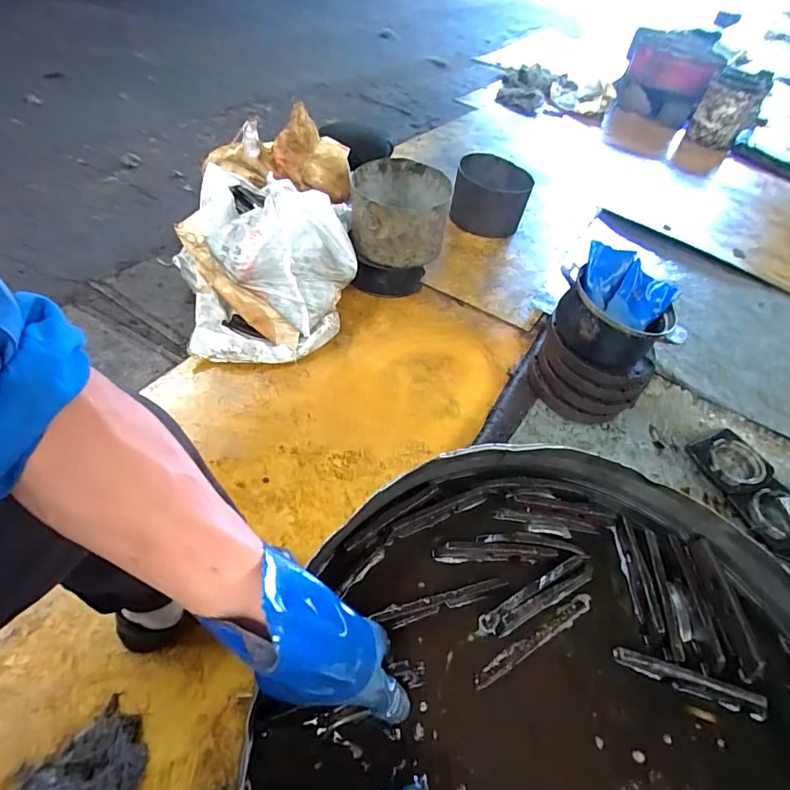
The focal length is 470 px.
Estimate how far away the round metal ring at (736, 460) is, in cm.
107.0
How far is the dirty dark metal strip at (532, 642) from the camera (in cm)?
46.8
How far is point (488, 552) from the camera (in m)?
0.507
